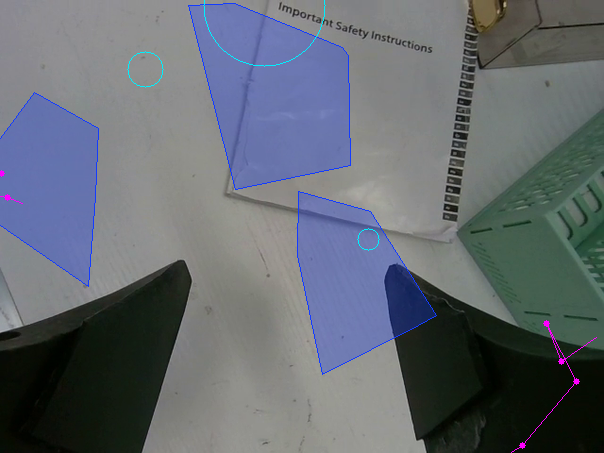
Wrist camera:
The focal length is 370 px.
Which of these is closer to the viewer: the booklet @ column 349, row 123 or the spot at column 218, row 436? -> the spot at column 218, row 436
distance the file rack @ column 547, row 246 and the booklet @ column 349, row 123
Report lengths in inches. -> 6.5 inches
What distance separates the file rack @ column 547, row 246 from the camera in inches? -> 9.4 inches
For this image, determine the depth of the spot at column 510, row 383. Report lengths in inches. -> 2.4 inches
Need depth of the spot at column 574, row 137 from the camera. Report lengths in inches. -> 13.4 inches
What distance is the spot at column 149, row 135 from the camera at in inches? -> 10.4 inches
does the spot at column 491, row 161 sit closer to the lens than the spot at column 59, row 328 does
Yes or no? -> no
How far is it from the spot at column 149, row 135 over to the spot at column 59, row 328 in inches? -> 8.3 inches
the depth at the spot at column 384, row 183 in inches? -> 11.5 inches
